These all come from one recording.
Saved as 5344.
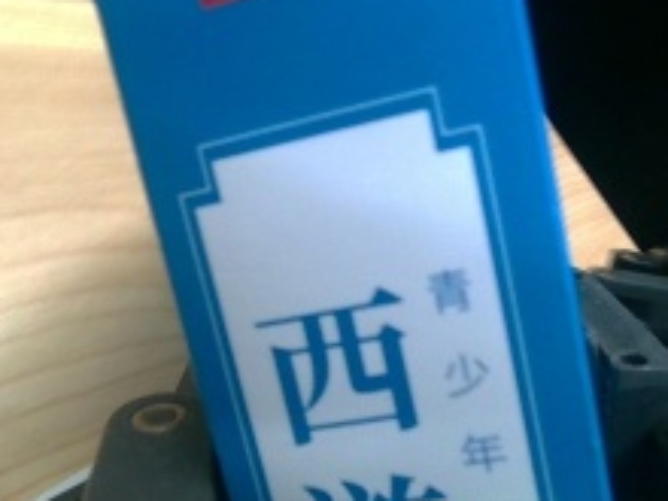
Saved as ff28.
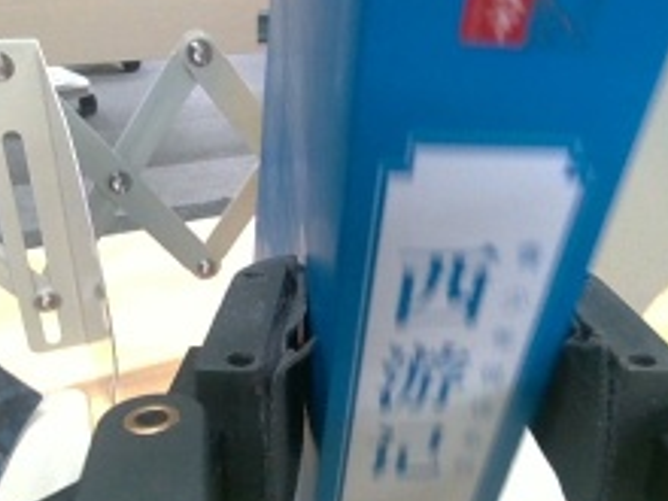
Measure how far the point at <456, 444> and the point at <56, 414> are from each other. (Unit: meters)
0.243
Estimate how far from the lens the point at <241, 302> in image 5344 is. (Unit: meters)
0.060
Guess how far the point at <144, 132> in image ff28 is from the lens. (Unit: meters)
0.256
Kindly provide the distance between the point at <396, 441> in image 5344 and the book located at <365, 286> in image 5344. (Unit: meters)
0.015
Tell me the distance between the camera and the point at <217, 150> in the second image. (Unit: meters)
1.771
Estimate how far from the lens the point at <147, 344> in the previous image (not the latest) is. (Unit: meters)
0.177
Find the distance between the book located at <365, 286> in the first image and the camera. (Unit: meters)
0.058
